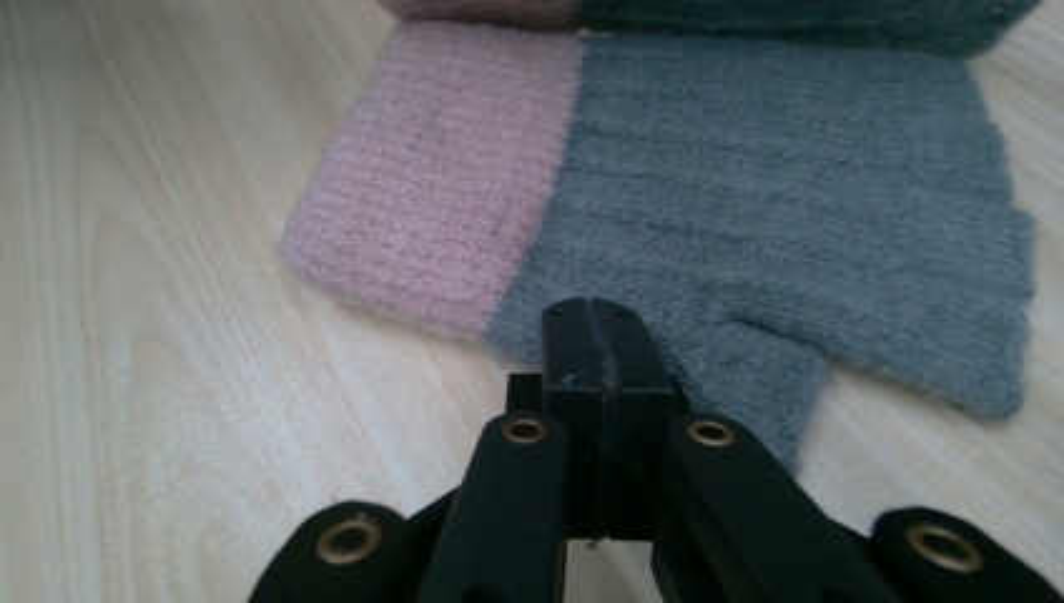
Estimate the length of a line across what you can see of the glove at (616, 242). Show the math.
True span ≈ 15.3 cm
Opposite edges: (288, 221), (1029, 270)
Span in pixels = √((1029 − 288)² + (270 − 221)²) = 743 px
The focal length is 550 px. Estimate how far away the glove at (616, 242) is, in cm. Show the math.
Distance = focal length × true span / span in pixels = 550 × 15.3 / 743 = 11.3 cm
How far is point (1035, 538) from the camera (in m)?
0.094
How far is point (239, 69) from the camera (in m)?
0.173
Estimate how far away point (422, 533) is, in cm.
6.0
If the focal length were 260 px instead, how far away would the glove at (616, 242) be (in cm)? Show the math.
Distance = focal length × true span / span in pixels = 260 × 15.3 / 743 = 5.4 cm
